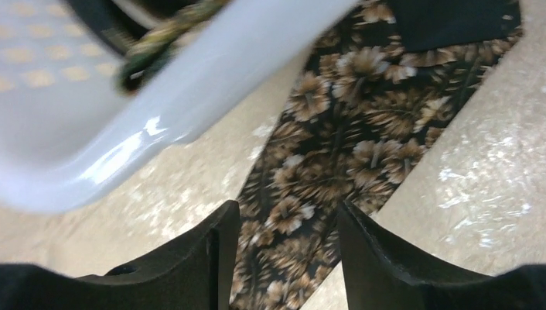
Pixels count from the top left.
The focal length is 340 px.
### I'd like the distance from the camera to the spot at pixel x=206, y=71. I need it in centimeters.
Approx. 7.5 cm

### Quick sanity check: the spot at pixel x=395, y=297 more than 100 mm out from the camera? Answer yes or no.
No

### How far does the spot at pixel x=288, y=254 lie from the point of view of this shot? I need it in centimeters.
Approx. 18.8 cm

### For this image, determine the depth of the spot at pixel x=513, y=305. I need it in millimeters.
Approx. 33 mm

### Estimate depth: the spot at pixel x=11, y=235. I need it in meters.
Approx. 0.251 m

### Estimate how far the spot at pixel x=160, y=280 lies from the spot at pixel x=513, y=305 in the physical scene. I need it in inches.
Approx. 2.2 in

